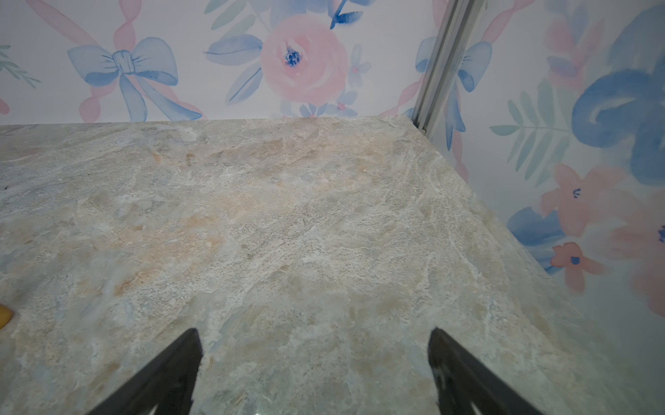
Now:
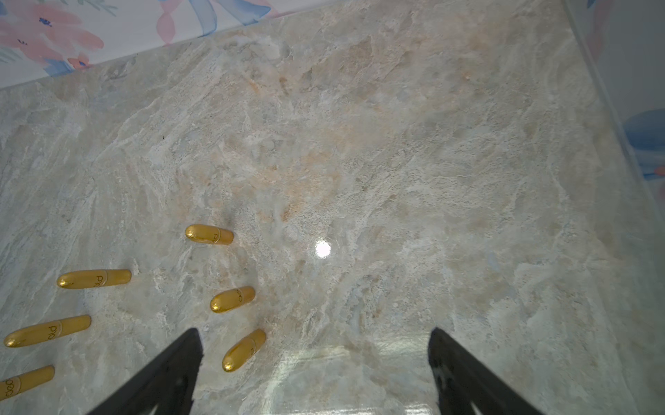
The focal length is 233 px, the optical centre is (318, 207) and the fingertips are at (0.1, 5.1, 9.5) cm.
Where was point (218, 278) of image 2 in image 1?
out of view
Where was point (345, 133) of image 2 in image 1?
[241, 201]
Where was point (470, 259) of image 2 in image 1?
[385, 356]
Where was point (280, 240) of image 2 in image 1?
[93, 326]
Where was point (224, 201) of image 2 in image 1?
[35, 264]
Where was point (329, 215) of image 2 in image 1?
[191, 289]
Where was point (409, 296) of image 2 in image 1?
out of view
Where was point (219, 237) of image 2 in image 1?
out of view
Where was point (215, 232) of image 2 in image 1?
out of view
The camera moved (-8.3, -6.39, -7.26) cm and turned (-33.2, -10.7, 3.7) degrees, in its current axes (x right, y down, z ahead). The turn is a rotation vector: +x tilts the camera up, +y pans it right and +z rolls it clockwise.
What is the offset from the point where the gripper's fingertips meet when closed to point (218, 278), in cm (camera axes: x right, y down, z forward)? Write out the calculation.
Match in image 1: out of view, so can't triangulate
Estimated depth: about 29.9 cm
Right of the camera: about -12.7 cm
Down from the camera: about 8.5 cm
From the fingertips = (right, down, depth) - fingertips = (-12.7, 8.5, 29.9) - (0.1, 5.1, 9.5) = (-12.8, 3.4, 20.4) cm
Between the fingers? no
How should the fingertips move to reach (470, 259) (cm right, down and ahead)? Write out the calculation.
Match in image 1: (385, 356)
Lens distortion: small
Without the rotation = (385, 356) rotated by (33.2, 10.7, -3.7) degrees = (425, 203)
Shift in y = 203 - 259 = -56 px
Pixels from centre = 203 - 207 = -4 px
Depth = (focal length * move down - pixels from centre * move ahead) / shift = (233 * (-6.39) - (-4) * (-7.26)) / (-56) = (-1488.87 - 29.04) / (-56) = -1517.91 / (-56) = 27.1 cm
Right of the camera: about 17.8 cm
Down from the camera: about 5.6 cm
From the fingertips = (right, down, depth) - fingertips = (17.8, 5.6, 27.1) - (0.1, 5.1, 9.5) = (17.7, 0.5, 17.6) cm
Between the fingers? no
